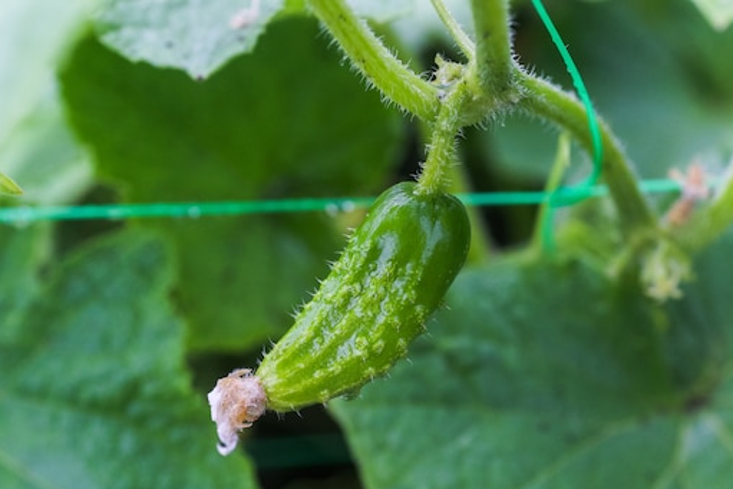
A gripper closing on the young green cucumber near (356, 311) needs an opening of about 2 cm.
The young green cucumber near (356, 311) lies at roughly 28 cm from the camera.
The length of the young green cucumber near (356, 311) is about 6 cm.
